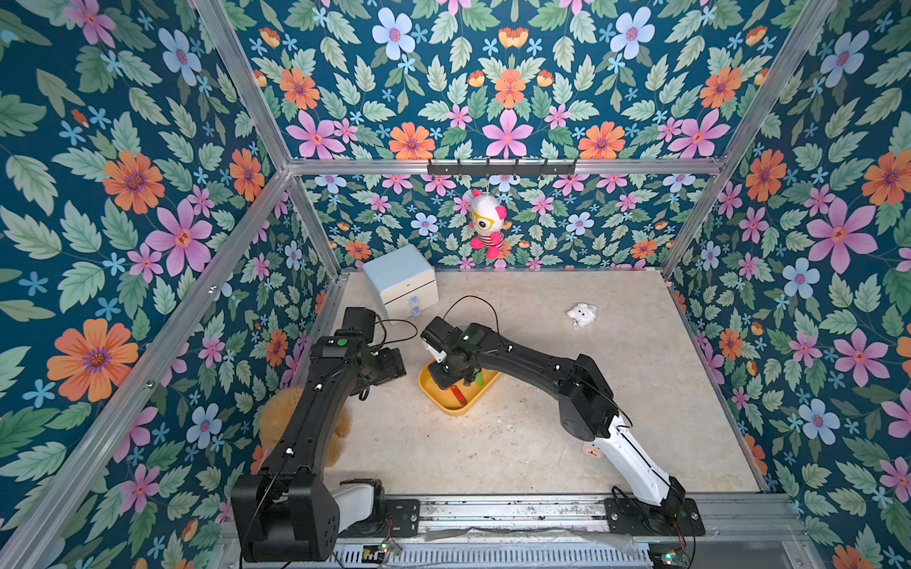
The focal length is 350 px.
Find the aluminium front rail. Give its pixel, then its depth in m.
(456, 532), 0.731 m
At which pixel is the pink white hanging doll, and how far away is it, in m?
(488, 215), 0.981 m
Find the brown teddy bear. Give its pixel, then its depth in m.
(278, 408), 0.701 m
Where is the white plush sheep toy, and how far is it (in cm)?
(583, 315), 106.3 cm
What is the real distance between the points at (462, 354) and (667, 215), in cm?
83.9
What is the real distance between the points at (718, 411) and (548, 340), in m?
0.476
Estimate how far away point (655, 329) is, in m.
1.076
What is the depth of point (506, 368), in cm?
64.0
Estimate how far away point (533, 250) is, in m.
1.207
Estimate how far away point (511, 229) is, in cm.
114.6
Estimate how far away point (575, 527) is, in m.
0.743
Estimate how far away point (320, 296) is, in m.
1.204
